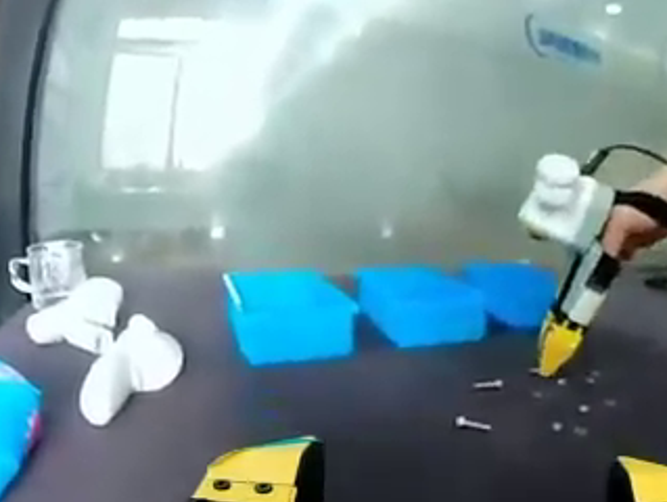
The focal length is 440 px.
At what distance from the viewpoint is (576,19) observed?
824 millimetres

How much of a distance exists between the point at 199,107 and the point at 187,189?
0.130 meters

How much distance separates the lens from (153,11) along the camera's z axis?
2.038 feet

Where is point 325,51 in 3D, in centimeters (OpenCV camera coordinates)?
(-3.2, -33.8, 71.2)

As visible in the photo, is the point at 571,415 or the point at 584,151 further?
the point at 584,151

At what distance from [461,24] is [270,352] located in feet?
2.308

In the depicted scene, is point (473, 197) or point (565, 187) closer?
point (565, 187)

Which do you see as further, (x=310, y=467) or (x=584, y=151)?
(x=584, y=151)

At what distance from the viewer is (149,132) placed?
666mm

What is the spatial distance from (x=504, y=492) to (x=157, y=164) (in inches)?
26.14

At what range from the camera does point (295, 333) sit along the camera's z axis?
41.0 cm

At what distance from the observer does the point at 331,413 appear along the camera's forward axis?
324mm

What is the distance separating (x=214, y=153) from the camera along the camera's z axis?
70.2 centimetres

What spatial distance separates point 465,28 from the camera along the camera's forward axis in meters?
0.766

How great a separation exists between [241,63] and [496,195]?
55.9 cm

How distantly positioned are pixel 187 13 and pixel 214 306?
468 mm

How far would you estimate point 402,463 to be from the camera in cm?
26.0

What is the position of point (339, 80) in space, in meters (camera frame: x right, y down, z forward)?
(-0.002, -0.290, 0.729)

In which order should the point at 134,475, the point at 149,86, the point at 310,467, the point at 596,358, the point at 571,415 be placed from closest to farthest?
the point at 310,467
the point at 134,475
the point at 571,415
the point at 596,358
the point at 149,86

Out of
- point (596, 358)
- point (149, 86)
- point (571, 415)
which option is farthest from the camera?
point (149, 86)

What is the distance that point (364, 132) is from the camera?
76.0 centimetres

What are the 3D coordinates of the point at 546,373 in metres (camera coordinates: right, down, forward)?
(0.193, 0.116, 0.366)

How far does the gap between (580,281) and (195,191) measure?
58.7 cm
